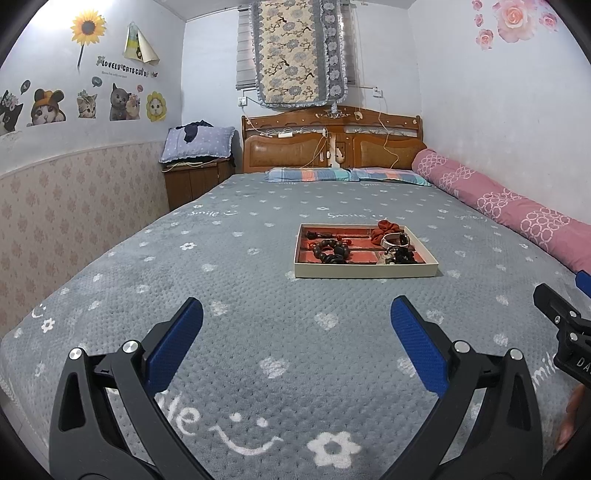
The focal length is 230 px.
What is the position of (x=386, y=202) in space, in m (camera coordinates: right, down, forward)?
(0.453, -0.166, 1.059)

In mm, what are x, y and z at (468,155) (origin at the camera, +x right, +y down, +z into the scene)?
(1230, -567, 1196)

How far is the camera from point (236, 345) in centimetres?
29.7

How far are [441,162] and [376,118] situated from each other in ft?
2.492

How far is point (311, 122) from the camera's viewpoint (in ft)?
6.326

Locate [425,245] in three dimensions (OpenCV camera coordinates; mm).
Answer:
(381, 28, 592)

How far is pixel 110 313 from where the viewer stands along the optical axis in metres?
0.310

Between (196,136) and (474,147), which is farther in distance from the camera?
(196,136)

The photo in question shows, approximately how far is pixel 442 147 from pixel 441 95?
1.540ft

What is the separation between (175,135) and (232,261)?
1867mm

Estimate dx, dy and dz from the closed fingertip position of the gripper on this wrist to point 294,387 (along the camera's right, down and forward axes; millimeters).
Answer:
(-1, 151, 104)

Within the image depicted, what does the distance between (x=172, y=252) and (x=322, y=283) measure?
417mm

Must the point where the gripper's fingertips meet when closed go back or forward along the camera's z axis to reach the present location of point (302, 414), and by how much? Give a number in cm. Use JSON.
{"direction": "forward", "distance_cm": 6.6}

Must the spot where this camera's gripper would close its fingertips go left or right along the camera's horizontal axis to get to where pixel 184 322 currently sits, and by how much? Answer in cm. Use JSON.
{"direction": "left", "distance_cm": 4.7}

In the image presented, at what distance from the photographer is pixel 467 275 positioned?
16.74 inches

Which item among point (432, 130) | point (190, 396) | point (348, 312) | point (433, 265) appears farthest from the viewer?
point (432, 130)

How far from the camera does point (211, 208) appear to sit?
38.14 inches

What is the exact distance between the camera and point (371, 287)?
428 millimetres

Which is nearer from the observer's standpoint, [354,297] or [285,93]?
[354,297]

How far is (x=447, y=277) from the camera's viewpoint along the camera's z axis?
0.431m

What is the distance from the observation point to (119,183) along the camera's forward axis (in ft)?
4.133

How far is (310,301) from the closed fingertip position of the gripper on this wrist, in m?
0.279

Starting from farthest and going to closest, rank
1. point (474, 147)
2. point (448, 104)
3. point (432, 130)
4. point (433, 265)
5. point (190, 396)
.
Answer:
point (432, 130) > point (448, 104) > point (474, 147) > point (433, 265) > point (190, 396)

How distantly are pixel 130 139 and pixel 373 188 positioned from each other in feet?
6.017

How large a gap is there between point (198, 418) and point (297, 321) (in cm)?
21.7

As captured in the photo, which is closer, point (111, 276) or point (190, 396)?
point (190, 396)

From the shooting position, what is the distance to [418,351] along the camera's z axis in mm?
73
